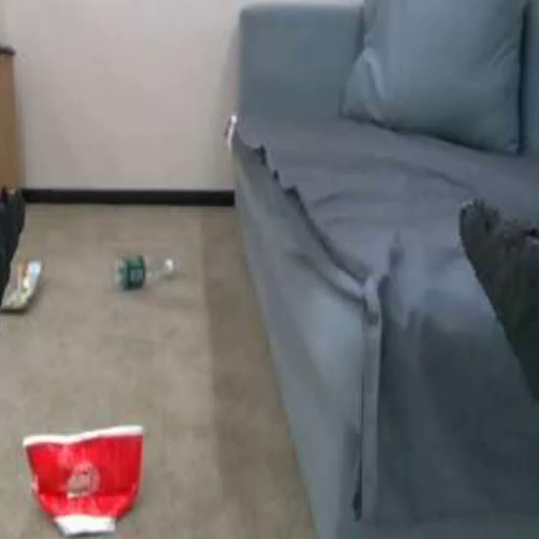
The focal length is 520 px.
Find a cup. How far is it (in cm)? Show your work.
Location: (86, 474)
Edge pixels: (34, 488), (142, 476)
Size in the image = √((142 − 34)² + (488 − 476)²) = 109 px
Real size ≈ 15.2 cm
Distance = focal length × real size ÷ size in the image = 520 × 15.2 ÷ 109 = 72.5 cm
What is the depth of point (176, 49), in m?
1.975
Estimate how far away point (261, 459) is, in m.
0.868
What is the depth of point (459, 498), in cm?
53.7
